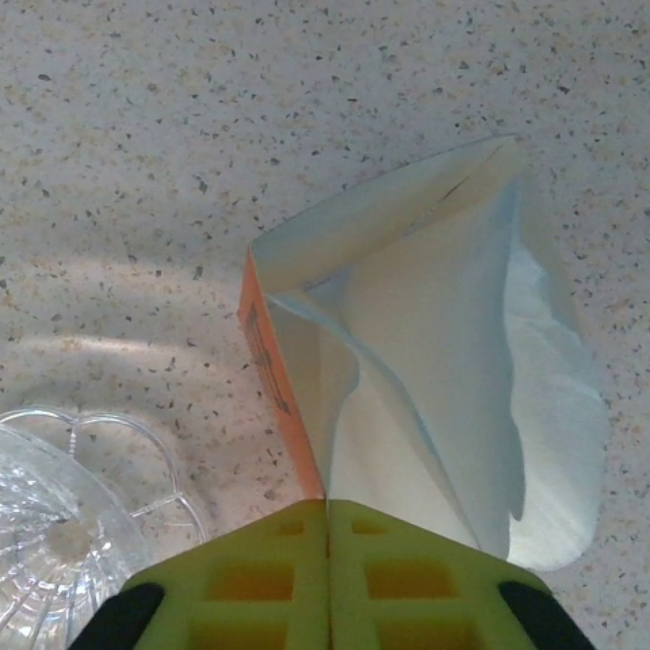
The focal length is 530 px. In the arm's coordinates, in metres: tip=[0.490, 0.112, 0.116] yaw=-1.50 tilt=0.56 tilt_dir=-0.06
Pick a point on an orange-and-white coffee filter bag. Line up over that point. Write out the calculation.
Orange-and-white coffee filter bag: at (297, 392)
Going straight down, the gripper lands at: (305, 457)
Offset right in the image ≈ -0.002 m
Offset up in the image ≈ 0.022 m
Image right, in the arm's axes = (cos(yaw), sin(yaw)) = (cos(-1.50), sin(-1.50)) = (0.071, -0.997)
Image up, in the arm's axes = (-sin(yaw), cos(yaw)) = (0.997, 0.071)
Move = offset right × image right + offset up × image up = -0.002 × (0.071, -0.997) + 0.022 × (0.997, 0.071) = (0.022, 0.004) m
New position = tip + move = (0.490, 0.112) + (0.022, 0.004) = (0.512, 0.116) m
Length of the move = √(0.022² + 0.004²) = 0.022 m
Already lined up (within 0.02 m)? 0.022 ≥ 0.02, so no
